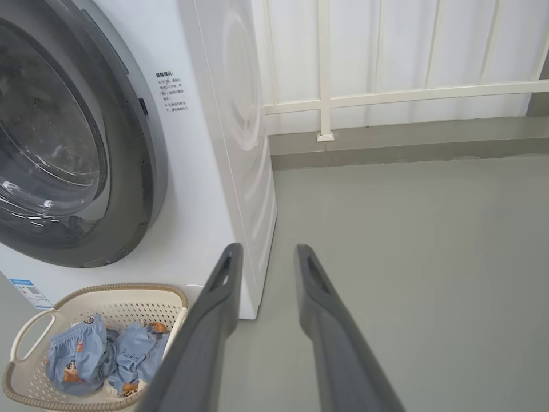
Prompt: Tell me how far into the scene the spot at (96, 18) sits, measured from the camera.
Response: Roughly 29.0 centimeters

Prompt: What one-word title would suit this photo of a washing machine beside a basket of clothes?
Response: Laundry

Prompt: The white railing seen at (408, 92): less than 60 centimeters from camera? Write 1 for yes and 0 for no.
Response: 0

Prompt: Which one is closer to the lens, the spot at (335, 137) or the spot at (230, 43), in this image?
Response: The spot at (230, 43)

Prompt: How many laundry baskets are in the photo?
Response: Just one

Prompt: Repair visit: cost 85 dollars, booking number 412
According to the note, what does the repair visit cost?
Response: 85 dollars

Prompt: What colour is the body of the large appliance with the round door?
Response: The appliance's body is white.

